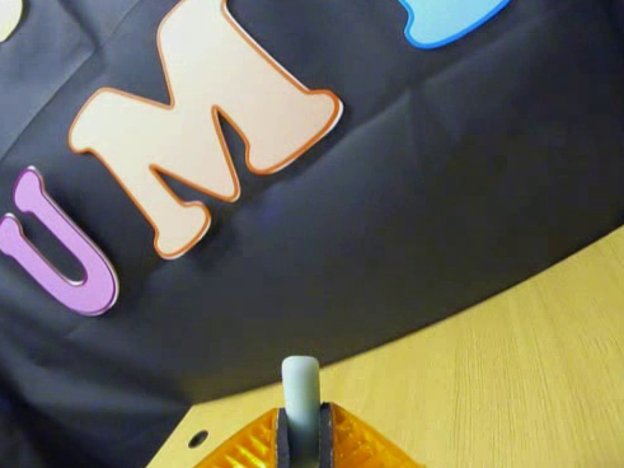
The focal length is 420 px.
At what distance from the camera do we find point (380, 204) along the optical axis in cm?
52.1

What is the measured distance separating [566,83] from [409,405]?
48.3 centimetres

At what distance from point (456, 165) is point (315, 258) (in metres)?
0.237

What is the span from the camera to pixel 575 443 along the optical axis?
0.245 metres

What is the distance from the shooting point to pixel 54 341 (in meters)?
0.686

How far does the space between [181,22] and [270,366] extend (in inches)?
25.35

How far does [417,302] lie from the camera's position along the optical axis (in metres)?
0.559

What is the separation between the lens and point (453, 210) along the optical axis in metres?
0.499

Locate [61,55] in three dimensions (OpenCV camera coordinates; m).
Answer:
(-0.421, -0.345, 0.538)

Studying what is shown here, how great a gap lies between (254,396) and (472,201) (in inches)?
21.43

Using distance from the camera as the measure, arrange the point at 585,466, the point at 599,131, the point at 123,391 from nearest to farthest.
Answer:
the point at 585,466
the point at 599,131
the point at 123,391

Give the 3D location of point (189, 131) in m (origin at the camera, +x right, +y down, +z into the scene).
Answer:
(-0.171, -0.164, 0.545)

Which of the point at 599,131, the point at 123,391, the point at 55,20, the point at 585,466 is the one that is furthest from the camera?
the point at 123,391

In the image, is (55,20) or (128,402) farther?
(128,402)

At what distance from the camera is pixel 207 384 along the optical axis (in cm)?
74.1

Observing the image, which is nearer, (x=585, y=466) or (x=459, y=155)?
(x=585, y=466)

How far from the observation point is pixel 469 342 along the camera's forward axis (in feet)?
1.567

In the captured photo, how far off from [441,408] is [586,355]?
0.172 metres

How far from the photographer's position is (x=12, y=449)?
27.45 inches

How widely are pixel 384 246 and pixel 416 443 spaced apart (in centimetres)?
28.6

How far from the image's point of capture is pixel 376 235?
1.765 ft

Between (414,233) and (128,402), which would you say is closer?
(414,233)

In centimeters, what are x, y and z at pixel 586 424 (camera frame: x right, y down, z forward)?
(23.3, 18.1, 25.3)
